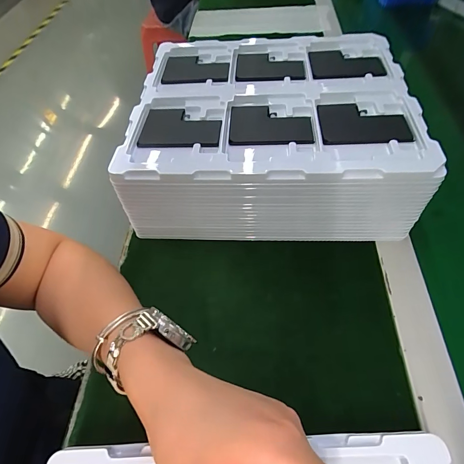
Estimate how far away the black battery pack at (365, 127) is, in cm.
34.7
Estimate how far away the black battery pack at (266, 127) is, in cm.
35.7
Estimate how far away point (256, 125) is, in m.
0.365
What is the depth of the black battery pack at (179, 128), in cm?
36.4
